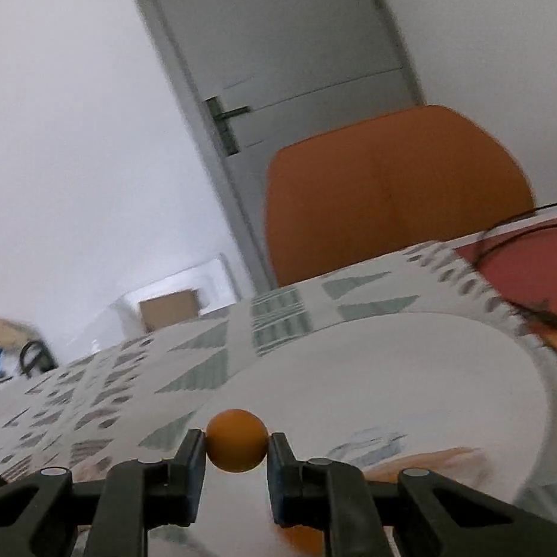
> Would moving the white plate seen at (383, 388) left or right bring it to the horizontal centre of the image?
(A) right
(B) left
B
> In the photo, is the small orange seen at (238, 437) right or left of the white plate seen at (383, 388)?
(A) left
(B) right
A
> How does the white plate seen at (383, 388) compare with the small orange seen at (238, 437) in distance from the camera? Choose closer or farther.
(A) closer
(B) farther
B
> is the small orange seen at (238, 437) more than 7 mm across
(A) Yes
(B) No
A
